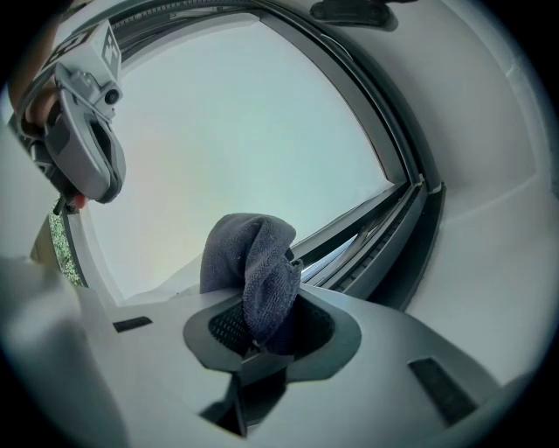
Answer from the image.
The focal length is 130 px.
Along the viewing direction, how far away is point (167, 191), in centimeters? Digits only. 20.0
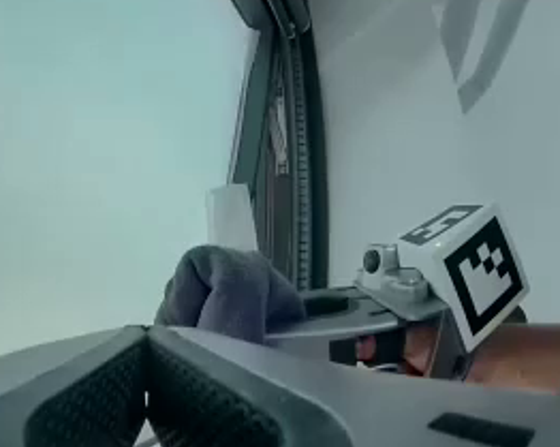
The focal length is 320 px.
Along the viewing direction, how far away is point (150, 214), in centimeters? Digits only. 42.0
